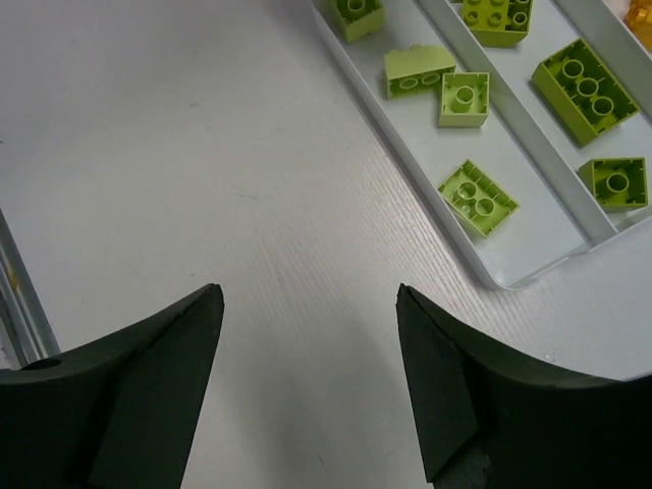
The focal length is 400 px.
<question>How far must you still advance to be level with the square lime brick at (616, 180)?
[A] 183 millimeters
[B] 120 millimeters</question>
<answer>[B] 120 millimeters</answer>
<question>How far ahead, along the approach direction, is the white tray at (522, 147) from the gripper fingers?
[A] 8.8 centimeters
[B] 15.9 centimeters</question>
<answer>[B] 15.9 centimeters</answer>
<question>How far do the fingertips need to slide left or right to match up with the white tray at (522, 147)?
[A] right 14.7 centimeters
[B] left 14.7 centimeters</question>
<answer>[A] right 14.7 centimeters</answer>
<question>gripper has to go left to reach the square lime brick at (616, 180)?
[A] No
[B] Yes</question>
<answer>[A] No</answer>
